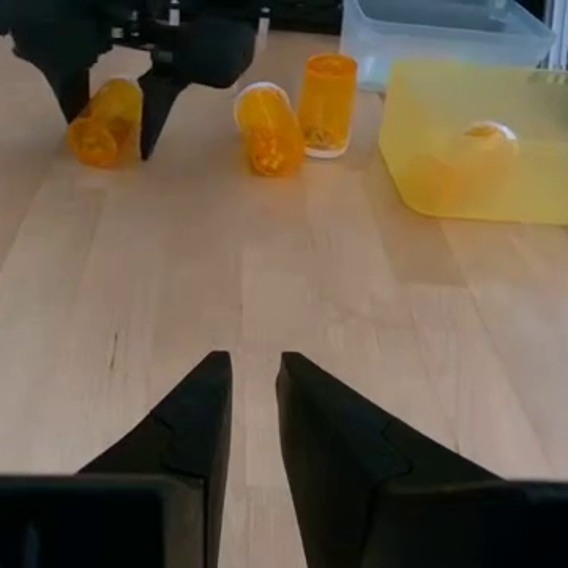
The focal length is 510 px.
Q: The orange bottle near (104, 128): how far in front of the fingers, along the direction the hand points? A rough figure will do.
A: 29 cm
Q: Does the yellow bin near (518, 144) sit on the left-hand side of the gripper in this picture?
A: no
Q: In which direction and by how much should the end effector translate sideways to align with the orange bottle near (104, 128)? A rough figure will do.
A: 9 cm left
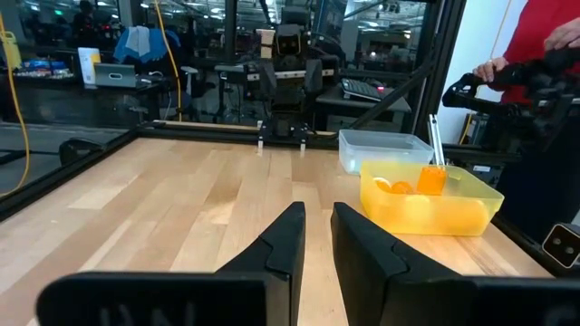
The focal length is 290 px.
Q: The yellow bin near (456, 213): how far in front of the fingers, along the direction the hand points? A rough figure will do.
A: 27 cm
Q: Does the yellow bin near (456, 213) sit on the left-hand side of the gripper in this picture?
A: no
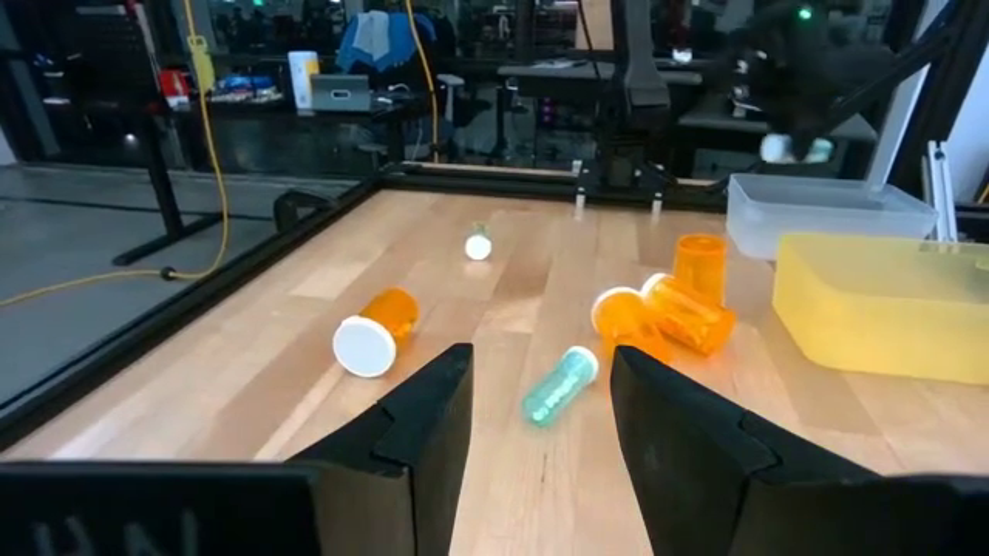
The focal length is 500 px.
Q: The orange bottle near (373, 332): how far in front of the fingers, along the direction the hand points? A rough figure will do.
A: 22 cm
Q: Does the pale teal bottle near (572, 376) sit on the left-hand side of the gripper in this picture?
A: no
